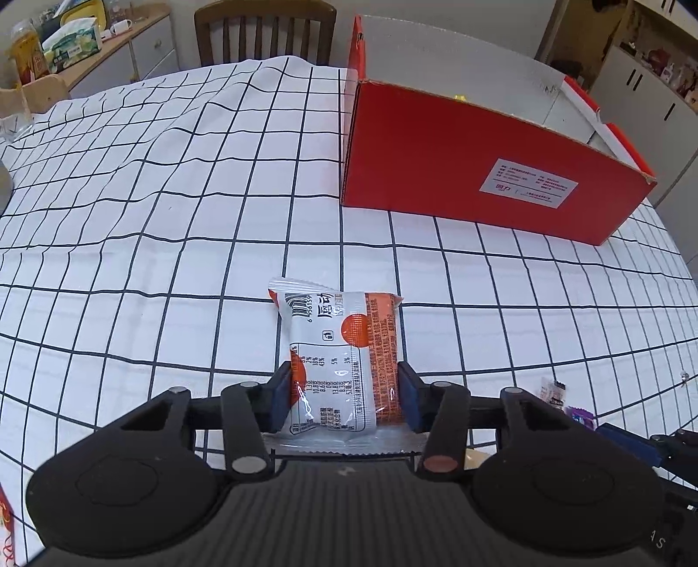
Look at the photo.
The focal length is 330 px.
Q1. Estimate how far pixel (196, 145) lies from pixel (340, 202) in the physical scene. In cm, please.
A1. ~16.0 cm

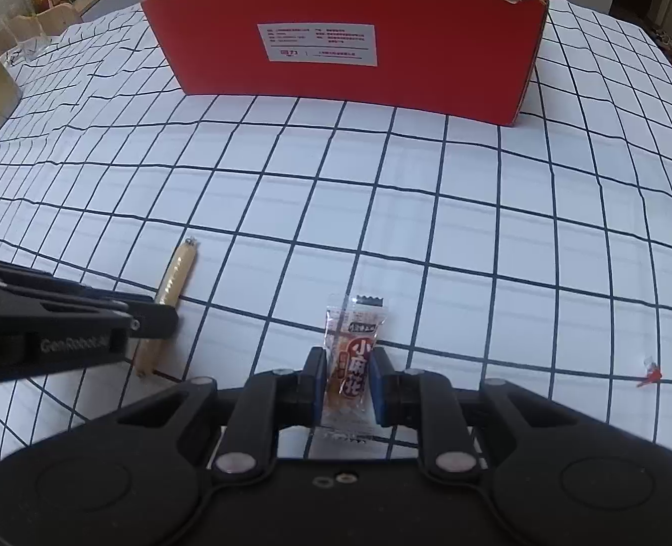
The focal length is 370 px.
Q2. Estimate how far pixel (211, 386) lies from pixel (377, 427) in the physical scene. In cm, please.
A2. ~8.7 cm

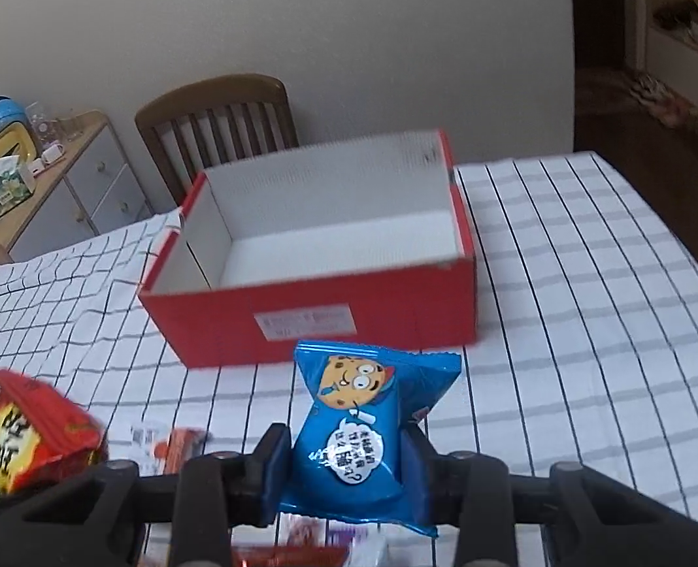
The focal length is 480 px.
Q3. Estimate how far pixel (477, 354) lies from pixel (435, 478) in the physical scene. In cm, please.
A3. ~32.3 cm

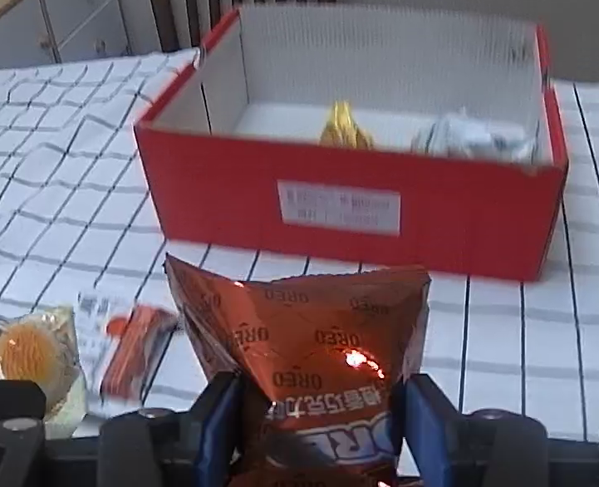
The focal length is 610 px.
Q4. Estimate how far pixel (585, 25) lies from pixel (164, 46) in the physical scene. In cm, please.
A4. ~93.5 cm

